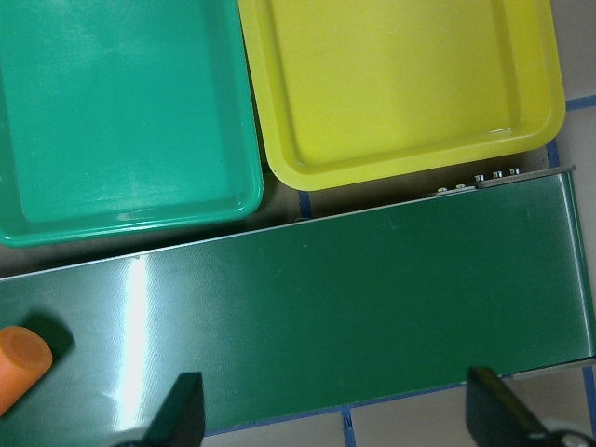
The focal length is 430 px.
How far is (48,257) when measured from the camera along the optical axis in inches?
16.17

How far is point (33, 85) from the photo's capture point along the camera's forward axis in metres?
0.399

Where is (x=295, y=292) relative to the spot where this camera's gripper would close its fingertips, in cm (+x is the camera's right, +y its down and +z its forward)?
(-1.7, -0.2, 18.5)

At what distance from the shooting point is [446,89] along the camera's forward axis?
0.397m

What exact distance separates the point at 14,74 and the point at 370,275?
37.3 cm

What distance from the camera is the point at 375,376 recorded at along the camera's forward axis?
1.133 ft

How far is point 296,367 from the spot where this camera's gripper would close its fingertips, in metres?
0.196

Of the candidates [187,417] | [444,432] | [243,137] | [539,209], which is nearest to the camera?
[187,417]

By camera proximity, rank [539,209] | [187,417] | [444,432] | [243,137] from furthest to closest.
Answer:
[444,432], [243,137], [539,209], [187,417]

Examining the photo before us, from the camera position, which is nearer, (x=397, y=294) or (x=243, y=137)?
(x=397, y=294)

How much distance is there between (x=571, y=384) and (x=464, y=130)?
26.6 cm

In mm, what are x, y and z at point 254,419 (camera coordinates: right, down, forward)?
(-39, 161, 347)

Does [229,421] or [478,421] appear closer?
[478,421]

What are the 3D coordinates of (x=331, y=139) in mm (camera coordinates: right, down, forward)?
(27, -76, 400)

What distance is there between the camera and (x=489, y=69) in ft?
1.300

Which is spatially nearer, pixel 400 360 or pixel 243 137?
pixel 400 360

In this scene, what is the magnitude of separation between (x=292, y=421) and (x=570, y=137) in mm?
377

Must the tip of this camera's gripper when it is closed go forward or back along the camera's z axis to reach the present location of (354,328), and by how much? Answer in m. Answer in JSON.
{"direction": "forward", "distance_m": 0.185}

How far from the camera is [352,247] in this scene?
34.3 cm

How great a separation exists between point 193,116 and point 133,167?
0.240ft

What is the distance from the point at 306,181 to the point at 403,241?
98 millimetres

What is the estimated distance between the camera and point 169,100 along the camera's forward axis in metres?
0.399

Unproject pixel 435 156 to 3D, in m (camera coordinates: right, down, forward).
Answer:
(0.116, -0.056, 0.378)

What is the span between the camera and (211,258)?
344 mm

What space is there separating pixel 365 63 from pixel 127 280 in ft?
0.924

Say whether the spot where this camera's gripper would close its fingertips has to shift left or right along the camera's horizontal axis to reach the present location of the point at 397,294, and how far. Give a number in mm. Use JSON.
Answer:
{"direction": "right", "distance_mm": 64}

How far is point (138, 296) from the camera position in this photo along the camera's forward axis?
34.6 cm
